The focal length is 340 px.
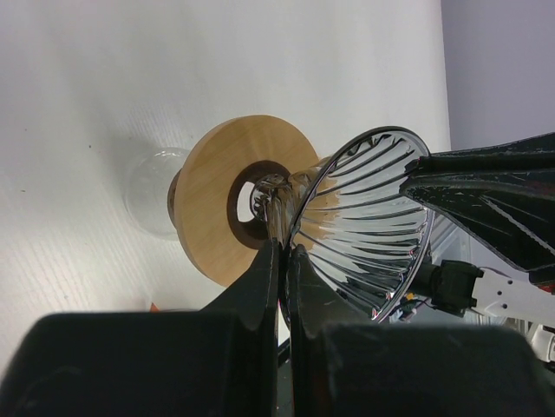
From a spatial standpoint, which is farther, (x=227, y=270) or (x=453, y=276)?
(x=453, y=276)

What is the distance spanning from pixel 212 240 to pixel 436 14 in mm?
672

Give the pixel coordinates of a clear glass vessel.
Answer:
[153, 194]

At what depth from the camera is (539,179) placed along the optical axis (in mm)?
141

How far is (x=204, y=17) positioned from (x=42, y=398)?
374 mm

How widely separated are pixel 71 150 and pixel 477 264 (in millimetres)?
936

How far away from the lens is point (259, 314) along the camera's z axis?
0.074 metres

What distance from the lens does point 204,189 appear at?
0.655ft

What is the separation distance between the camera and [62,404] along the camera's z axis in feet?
0.094

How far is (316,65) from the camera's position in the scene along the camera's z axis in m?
0.445

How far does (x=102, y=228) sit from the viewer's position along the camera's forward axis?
296mm

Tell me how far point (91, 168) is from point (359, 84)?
15.31 inches

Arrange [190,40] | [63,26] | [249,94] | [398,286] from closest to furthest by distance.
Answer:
[398,286] → [63,26] → [190,40] → [249,94]

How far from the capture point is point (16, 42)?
0.244 m

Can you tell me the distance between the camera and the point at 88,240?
0.289m

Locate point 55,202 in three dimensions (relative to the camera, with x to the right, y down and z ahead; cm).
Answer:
(-18.2, -0.5, 27.1)

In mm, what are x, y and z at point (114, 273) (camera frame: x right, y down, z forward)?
(-153, 58, 307)

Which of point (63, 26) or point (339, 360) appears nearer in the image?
point (339, 360)
